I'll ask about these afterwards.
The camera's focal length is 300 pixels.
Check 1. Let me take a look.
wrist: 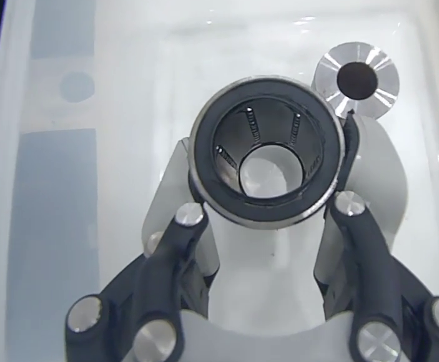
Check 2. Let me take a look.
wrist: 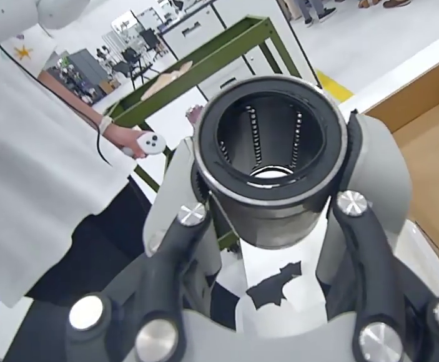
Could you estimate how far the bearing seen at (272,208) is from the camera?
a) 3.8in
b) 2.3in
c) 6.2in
a

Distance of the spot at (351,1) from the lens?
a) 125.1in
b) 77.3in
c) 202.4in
a

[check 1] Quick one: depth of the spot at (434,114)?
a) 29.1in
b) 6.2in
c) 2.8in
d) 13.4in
b

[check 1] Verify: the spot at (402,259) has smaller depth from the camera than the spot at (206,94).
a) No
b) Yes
b

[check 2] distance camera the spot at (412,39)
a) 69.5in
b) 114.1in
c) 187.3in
a

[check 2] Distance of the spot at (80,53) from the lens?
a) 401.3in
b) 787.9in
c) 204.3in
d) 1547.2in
c

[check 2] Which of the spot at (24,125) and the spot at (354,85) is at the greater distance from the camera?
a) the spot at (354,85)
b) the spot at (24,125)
a

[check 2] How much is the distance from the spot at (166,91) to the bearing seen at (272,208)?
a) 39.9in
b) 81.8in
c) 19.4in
a

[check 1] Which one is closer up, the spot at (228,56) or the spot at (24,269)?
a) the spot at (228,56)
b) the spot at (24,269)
b

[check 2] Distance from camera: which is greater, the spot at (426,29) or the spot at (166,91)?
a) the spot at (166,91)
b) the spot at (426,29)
b

